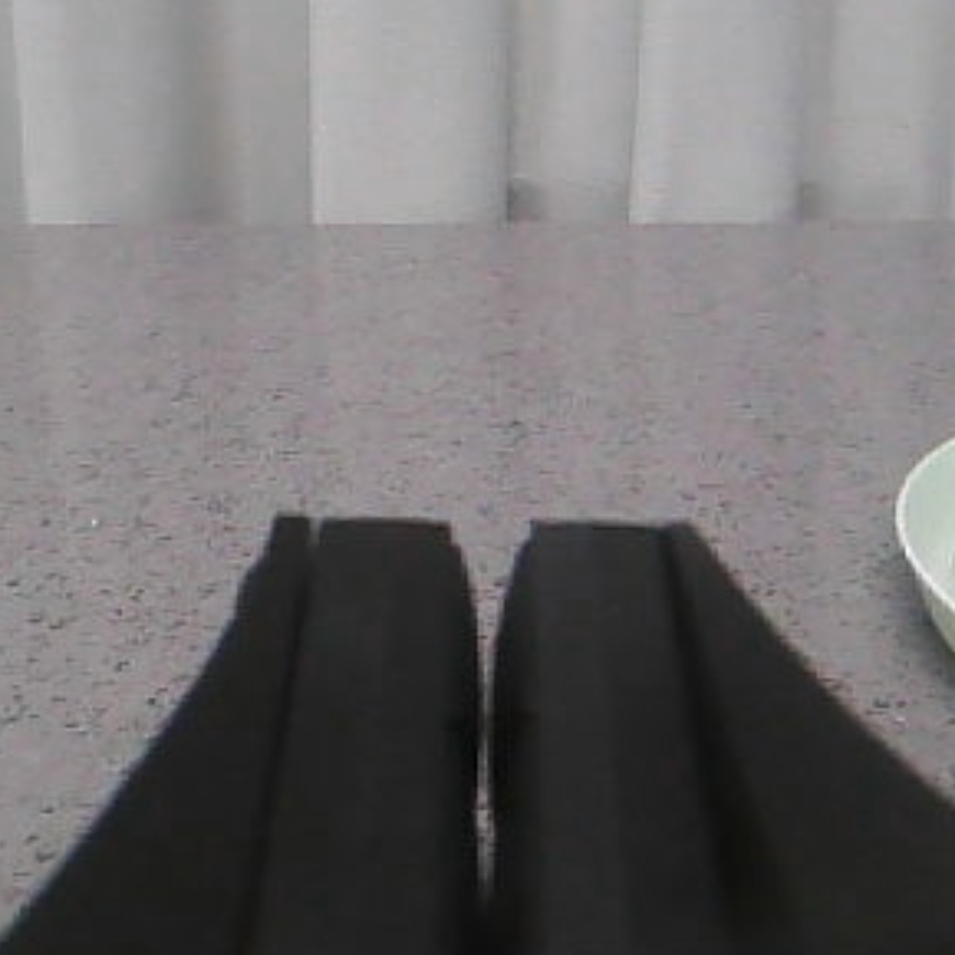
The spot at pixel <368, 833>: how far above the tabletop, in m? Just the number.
0.122
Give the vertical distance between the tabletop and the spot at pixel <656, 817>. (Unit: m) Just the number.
0.119
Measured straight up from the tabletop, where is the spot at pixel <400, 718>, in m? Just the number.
0.122
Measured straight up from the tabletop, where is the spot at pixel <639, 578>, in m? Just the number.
0.121
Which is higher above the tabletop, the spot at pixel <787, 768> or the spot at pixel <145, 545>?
spot at pixel <787, 768>
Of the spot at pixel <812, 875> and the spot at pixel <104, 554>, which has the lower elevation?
spot at pixel <104, 554>
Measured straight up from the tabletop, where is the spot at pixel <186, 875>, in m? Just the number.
0.123
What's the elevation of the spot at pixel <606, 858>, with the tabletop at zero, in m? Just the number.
0.119
